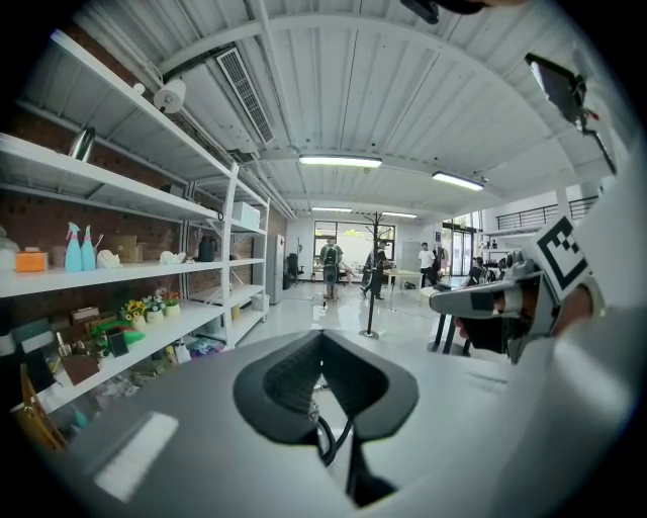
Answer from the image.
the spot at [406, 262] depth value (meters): 4.92
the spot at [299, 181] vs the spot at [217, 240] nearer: spot at [217, 240]
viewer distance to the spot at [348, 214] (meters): 5.10
